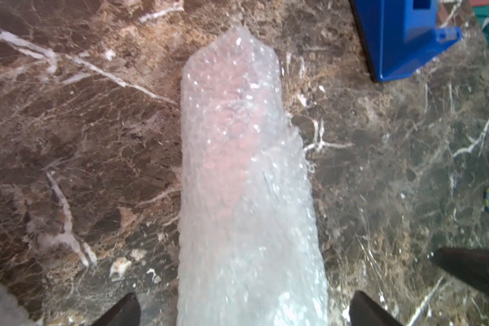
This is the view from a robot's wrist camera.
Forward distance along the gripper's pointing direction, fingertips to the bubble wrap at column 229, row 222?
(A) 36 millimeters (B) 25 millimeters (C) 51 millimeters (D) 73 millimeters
A
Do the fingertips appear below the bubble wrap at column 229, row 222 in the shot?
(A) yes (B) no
A
